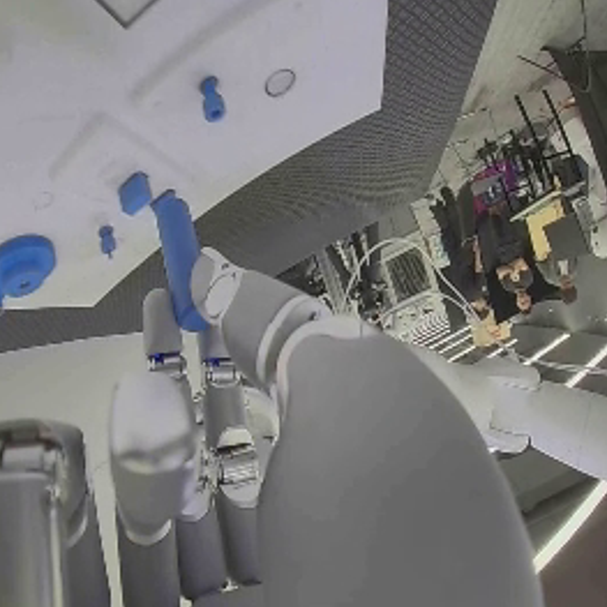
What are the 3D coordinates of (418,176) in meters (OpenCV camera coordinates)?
(0.199, -0.183, 0.522)

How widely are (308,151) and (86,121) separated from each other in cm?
21.5

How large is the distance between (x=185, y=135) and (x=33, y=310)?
0.821 ft

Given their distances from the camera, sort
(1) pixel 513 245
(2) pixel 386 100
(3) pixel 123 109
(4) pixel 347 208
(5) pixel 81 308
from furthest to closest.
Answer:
(1) pixel 513 245
(4) pixel 347 208
(5) pixel 81 308
(2) pixel 386 100
(3) pixel 123 109

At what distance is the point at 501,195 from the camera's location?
2358 mm

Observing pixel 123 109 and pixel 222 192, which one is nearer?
pixel 123 109

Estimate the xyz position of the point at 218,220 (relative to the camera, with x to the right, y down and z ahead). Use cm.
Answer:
(-9.9, -8.1, 36.0)

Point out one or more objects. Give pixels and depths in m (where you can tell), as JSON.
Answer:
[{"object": "slim blue peg", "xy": [171, 259]}, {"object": "gear", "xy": [19, 264], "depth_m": 0.186}]

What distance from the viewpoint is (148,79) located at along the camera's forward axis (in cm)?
15.2

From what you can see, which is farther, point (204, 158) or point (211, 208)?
point (211, 208)

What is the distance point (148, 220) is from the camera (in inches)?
10.79

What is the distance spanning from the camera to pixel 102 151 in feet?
0.57

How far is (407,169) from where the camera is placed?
1.550ft

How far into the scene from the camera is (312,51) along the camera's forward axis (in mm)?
192

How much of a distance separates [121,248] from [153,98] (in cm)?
16.8

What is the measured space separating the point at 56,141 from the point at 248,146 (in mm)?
150

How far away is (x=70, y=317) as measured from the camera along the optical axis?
356 mm

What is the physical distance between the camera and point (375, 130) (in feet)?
1.09
